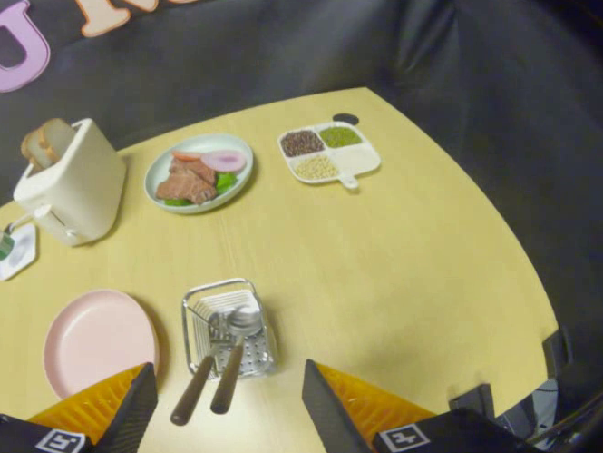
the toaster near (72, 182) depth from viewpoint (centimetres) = 34.4
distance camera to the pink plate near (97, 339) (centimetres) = 31.2
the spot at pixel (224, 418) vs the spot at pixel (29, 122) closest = spot at pixel (224, 418)
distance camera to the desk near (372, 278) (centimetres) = 37.2
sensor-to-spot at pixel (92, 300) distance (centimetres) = 34.0
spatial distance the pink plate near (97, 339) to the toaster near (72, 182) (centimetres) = 27.4
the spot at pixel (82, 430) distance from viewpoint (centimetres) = 5.4
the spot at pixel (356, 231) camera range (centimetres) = 42.1
